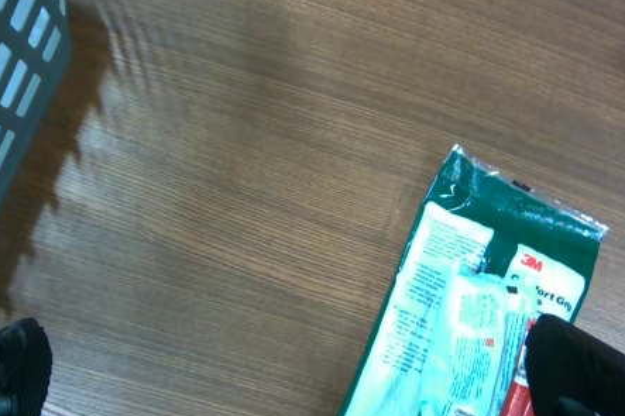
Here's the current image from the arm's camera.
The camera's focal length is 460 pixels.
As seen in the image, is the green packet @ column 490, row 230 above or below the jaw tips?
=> In the image, the green packet @ column 490, row 230 is above the jaw tips.
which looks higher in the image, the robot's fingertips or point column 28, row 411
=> In the image, the robot's fingertips appear higher than point column 28, row 411.
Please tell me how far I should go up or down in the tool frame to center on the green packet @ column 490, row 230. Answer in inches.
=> It's 4.0 inches down in the gripper's frame.
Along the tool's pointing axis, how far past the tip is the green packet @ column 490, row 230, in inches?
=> About 8.1 inches, forward only.
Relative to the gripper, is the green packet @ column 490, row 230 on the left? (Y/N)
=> N
